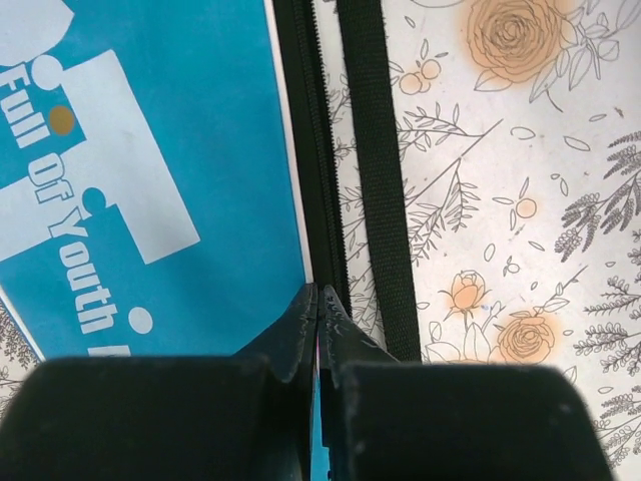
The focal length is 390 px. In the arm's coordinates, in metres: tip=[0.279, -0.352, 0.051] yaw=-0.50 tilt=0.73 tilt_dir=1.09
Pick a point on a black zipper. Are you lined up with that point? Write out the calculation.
Black zipper: pixel (296, 24)
Where the gripper would land if lowered straight down: (319, 274)
Gap right in the picture ≈ -0.009 m
Gap up in the picture ≈ 0.101 m
Picture right, in the arm's axes = (cos(yaw), sin(yaw)) = (cos(-0.50), sin(-0.50)) = (0.878, -0.479)
Picture up, in the arm's axes = (-sin(yaw), cos(yaw)) = (0.479, 0.878)
Move = gap right × picture right + gap up × picture up = -0.009 × (0.878, -0.479) + 0.101 × (0.479, 0.878) = (0.040, 0.093) m
Goal = tip + move = (0.279, -0.352) + (0.040, 0.093) = (0.319, -0.259) m
Length of the move = √(0.040² + 0.093²) = 0.101 m
Lined up (within 0.02 m)? 0.101 ≥ 0.02, so no
